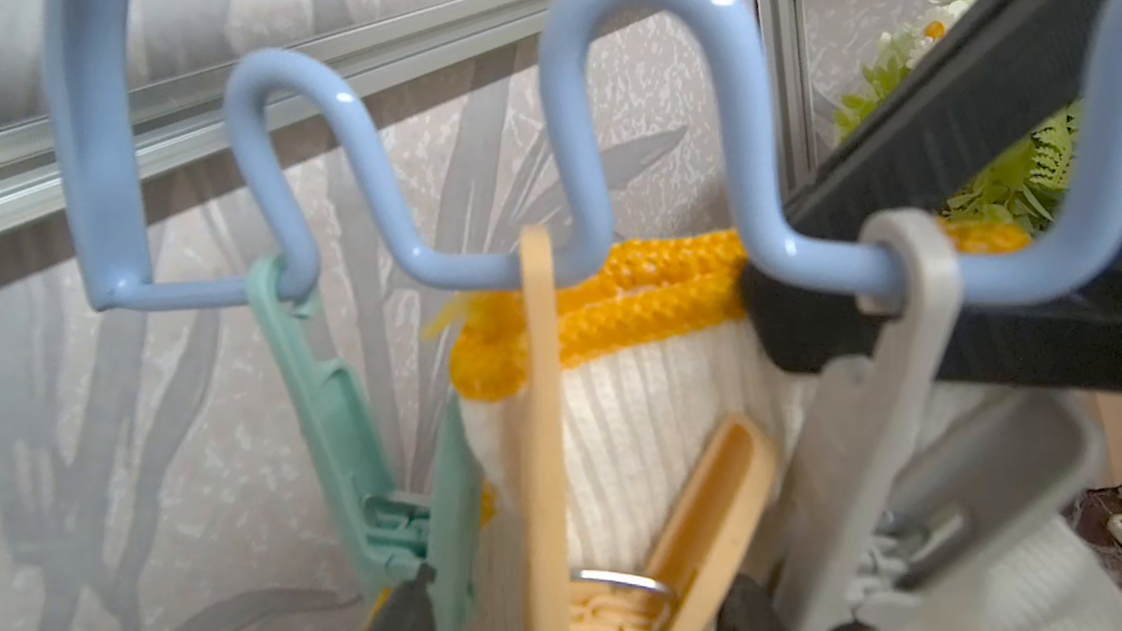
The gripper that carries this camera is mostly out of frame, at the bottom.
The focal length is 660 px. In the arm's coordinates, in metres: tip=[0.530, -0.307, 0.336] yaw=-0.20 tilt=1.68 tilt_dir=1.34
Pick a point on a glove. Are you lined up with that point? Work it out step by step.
Glove: pixel (654, 425)
Spot straight below the gripper: (574, 610)
Offset right in the picture ≈ 0.017 m
Offset up in the picture ≈ 0.007 m
Picture right, in the arm's axes = (cos(yaw), sin(yaw)) = (cos(-0.20), sin(-0.20)) = (0.980, -0.199)
Picture up, in the arm's axes = (-sin(yaw), cos(yaw)) = (0.199, 0.980)
Move = offset right × picture right + offset up × picture up = 0.017 × (0.980, -0.199) + 0.007 × (0.199, 0.980) = (0.018, 0.003) m
Goal = tip + move = (0.530, -0.307) + (0.018, 0.003) = (0.548, -0.304) m
Length of the move = √(0.018² + 0.003²) = 0.018 m
Lined up (within 0.02 m)? 0.018 < 0.02, so yes
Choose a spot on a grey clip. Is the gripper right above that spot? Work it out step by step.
Grey clip: pixel (901, 385)
Spot straight below the gripper: (574, 610)
Offset right in the picture ≈ 0.047 m
Offset up in the picture ≈ -0.005 m, ignoring height (the point only appears above the landing spot because of the viewpoint)
Picture right, in the arm's axes = (cos(yaw), sin(yaw)) = (cos(-0.20), sin(-0.20)) = (0.980, -0.199)
Picture up, in the arm's axes = (-sin(yaw), cos(yaw)) = (0.199, 0.980)
Move = offset right × picture right + offset up × picture up = 0.047 × (0.980, -0.199) + (-0.005) × (0.199, 0.980) = (0.045, -0.014) m
Goal = tip + move = (0.530, -0.307) + (0.045, -0.014) = (0.575, -0.321) m
Length of the move = √(0.045² + (-0.014)²) = 0.047 m
Lined up (within 0.02 m)? 0.047 ≥ 0.02, so no
